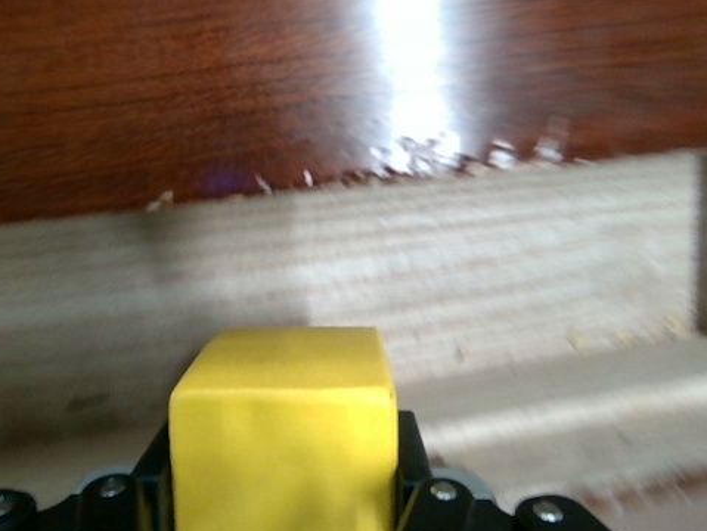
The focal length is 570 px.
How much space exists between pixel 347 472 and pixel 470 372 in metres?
0.123

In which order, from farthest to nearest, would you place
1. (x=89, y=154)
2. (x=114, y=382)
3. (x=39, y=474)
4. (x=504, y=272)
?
(x=504, y=272), (x=114, y=382), (x=39, y=474), (x=89, y=154)

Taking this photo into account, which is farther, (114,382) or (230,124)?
(114,382)

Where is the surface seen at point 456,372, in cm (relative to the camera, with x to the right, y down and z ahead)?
(4.2, 4.3, 23.8)

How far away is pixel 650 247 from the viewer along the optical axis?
0.243m

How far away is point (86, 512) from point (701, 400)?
20.7cm

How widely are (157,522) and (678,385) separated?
18.7 centimetres

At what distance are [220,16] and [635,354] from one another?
0.686 feet

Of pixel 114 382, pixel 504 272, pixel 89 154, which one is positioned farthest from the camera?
pixel 504 272

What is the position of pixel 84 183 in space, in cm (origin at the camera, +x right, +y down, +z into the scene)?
(-5.7, -1.7, 11.8)

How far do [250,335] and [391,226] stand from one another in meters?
0.081

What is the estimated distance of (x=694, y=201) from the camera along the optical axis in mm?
242

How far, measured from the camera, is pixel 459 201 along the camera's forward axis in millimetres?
224

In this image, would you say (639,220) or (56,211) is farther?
(639,220)

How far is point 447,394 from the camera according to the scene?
8.77 inches

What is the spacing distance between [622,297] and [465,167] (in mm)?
147

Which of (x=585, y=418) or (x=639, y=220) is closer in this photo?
(x=585, y=418)

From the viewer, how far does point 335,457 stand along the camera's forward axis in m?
0.123

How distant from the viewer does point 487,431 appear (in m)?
0.204

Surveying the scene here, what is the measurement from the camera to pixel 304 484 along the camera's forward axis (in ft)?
0.406

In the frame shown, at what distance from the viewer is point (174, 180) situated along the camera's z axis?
0.397 ft

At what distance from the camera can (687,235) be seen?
245 millimetres

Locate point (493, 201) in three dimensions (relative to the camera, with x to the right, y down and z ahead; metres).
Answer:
(0.055, -0.026, 0.226)
